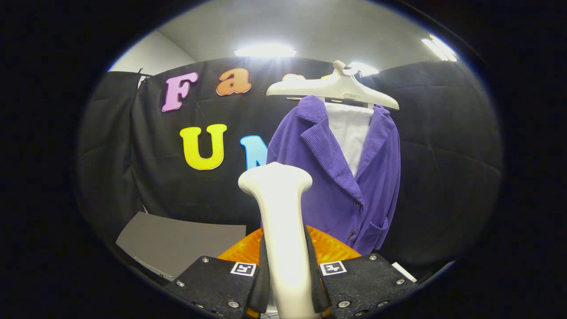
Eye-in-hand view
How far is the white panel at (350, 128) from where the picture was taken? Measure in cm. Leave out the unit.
30.8
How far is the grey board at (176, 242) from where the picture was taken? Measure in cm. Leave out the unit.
28.8
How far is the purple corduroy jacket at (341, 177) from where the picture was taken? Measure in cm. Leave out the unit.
28.5
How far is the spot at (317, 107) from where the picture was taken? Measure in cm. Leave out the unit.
28.0
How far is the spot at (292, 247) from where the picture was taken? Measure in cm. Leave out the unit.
9.4
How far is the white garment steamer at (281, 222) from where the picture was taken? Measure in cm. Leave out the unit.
11.6
